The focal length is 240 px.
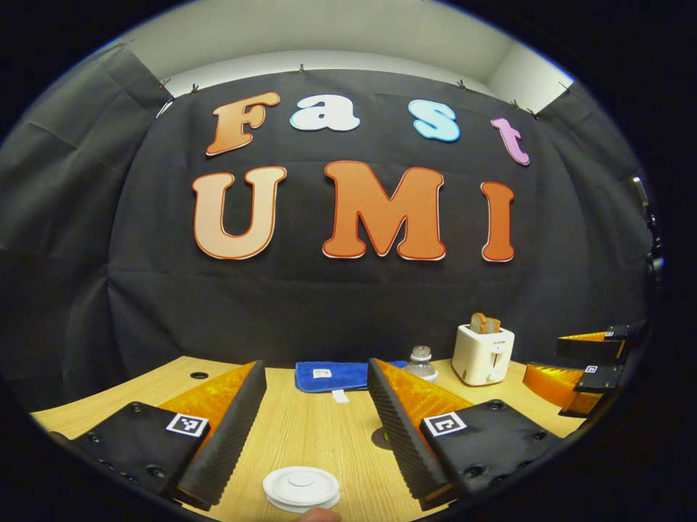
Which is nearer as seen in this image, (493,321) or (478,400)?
(478,400)

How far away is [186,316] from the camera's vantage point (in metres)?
0.60

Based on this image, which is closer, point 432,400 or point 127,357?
point 432,400

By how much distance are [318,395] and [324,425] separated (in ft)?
0.47

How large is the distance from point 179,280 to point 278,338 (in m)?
0.39

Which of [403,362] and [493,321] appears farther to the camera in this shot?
[403,362]

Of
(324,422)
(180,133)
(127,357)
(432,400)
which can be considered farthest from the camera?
(180,133)

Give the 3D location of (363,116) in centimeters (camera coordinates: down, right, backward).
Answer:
(-56.7, 7.4, -66.1)

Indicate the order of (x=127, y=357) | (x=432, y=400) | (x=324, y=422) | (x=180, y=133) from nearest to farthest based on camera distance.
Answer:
1. (x=432, y=400)
2. (x=324, y=422)
3. (x=127, y=357)
4. (x=180, y=133)

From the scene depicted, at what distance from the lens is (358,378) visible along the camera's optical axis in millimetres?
550

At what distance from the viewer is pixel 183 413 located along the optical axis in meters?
0.06

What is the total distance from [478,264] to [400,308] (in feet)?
0.95

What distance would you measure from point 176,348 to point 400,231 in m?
0.87

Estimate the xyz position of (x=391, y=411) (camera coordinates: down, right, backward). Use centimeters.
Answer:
(7.8, 2.3, -8.5)

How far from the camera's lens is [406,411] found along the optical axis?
0.08 metres

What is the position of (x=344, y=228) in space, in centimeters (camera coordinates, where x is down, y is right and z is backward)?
(-10.3, -1.0, -63.5)

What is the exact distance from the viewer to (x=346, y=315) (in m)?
0.64

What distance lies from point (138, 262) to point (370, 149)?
0.87 metres

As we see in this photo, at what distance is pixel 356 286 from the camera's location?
25.18 inches

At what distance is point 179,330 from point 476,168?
3.977 feet

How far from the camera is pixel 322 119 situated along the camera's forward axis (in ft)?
2.15

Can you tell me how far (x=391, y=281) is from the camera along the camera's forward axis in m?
0.64

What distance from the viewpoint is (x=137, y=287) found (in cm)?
52.7
